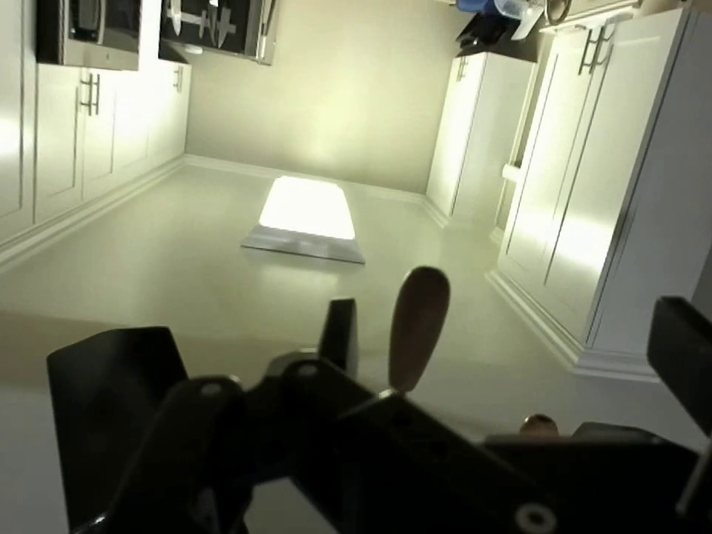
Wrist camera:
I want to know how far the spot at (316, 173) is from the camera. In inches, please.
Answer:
Roughly 165.9 inches.
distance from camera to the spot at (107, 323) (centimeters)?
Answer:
Roughly 153.6 centimeters.
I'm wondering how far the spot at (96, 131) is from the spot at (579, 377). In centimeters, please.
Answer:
Roughly 208.3 centimeters.
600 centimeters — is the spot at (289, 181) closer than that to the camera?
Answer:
Yes.
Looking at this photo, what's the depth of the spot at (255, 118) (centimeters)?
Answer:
Roughly 405.6 centimeters.
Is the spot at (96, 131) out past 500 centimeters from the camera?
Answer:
No.
